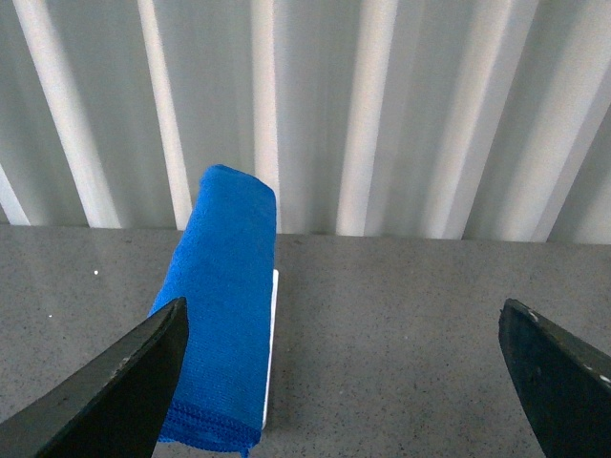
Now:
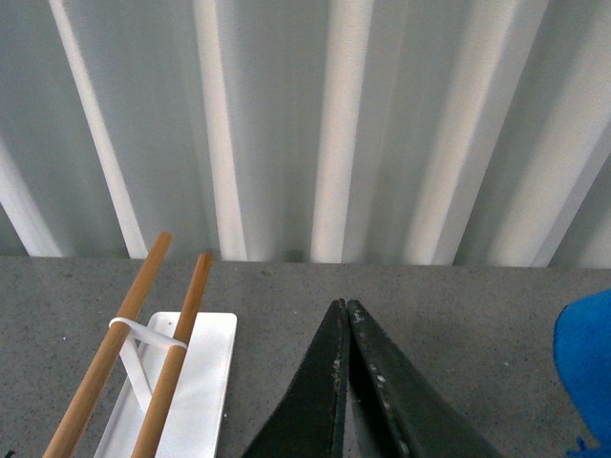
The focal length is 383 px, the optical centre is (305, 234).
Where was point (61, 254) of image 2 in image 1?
[120, 225]
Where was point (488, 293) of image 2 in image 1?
[493, 260]
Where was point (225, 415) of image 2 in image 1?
[276, 340]
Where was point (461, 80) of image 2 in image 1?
[467, 73]
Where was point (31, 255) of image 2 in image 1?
[93, 226]
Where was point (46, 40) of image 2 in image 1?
[129, 40]
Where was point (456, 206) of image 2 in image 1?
[464, 183]
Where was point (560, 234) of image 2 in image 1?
[555, 210]
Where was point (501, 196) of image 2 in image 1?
[503, 176]
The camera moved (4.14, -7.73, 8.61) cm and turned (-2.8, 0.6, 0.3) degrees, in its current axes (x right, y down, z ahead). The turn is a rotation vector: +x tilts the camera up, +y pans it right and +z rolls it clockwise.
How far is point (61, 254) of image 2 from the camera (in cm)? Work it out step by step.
In image 1: (120, 225)
Lens distortion: small
Without the rotation = (120, 225) rotated by (2.8, -0.6, -0.3) degrees = (115, 207)
Disparity in x = 115 − 61 = 54 px
Pixels from centre = 115 − 305 = -190 px
Depth = (focal length × move right − pixels from centre × move ahead) / disparity = (383 × 4.14 − (-190) × 8.61) / 54 = (1585.62 − (-1635.9)) / 54 = 3221.52 / 54 = 59.7 cm
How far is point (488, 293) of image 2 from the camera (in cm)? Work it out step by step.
In image 1: (493, 260)
Lens distortion: small
Without the rotation = (493, 260) rotated by (2.8, -0.6, -0.3) degrees = (488, 240)
Disparity in y = 240 − 293 = -53 px
Pixels from centre = 240 − 234 = 6 px
Depth = (focal length × move down − pixels from centre × move ahead) / disparity = (383 × (-7.73) − 6 × 8.61) / (-53) = (-2960.59 − 51.66) / (-53) = -3012.25 / (-53) = 56.8 cm
